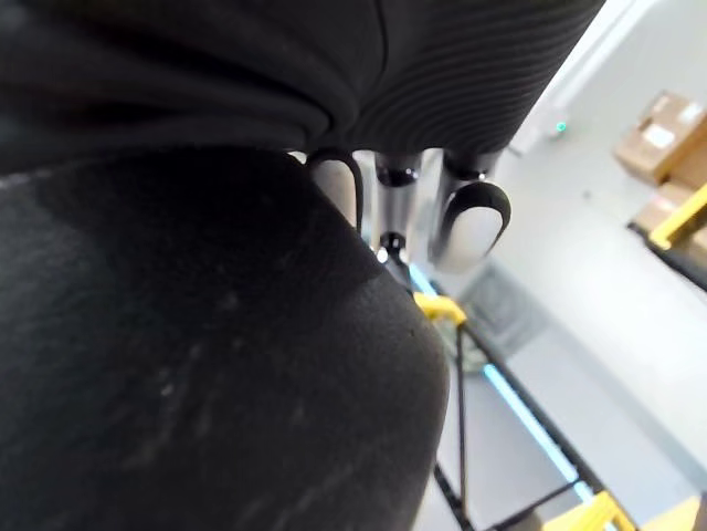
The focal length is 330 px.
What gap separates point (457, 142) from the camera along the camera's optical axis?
3.44 inches

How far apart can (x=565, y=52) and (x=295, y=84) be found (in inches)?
2.03

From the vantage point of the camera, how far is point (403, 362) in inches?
2.46

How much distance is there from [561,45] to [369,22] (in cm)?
3.6

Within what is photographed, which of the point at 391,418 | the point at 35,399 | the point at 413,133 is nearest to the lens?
the point at 35,399

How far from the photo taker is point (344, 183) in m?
0.10

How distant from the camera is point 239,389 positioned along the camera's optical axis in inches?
1.82

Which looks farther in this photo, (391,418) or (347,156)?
(347,156)

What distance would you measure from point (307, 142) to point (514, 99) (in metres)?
0.04

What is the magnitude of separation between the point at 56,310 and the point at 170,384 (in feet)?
0.05

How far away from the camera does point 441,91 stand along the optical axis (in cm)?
7.1

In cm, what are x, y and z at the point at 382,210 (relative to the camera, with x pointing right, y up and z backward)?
(1.4, 2.7, -12.9)

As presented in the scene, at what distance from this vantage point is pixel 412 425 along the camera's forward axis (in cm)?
6.1

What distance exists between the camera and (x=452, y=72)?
0.07 metres

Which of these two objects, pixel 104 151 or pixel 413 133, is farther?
pixel 413 133

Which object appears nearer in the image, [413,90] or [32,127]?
[32,127]

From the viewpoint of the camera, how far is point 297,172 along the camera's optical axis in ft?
0.22

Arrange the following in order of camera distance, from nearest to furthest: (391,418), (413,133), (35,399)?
1. (35,399)
2. (391,418)
3. (413,133)

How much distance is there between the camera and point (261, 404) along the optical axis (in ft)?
0.15

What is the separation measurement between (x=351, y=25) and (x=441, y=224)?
65mm

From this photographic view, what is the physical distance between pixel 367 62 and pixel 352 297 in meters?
0.04

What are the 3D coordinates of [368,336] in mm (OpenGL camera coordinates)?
(4, -10, -60)

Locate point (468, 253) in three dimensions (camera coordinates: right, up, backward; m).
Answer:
(0.041, 0.009, -0.114)
